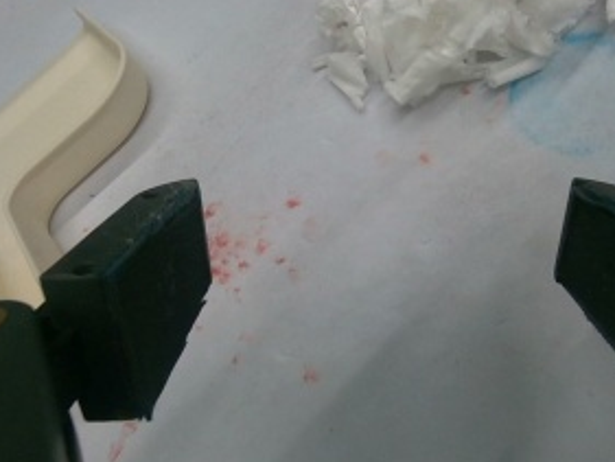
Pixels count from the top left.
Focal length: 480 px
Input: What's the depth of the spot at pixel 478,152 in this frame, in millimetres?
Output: 142 millimetres.
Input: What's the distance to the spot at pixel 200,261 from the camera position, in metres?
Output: 0.105 metres.
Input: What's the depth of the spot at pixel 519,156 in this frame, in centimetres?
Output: 13.5 centimetres.
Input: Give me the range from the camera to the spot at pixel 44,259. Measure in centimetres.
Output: 16.9 centimetres.
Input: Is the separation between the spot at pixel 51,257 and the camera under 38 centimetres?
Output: Yes.
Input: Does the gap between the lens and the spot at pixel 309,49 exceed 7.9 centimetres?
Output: Yes.
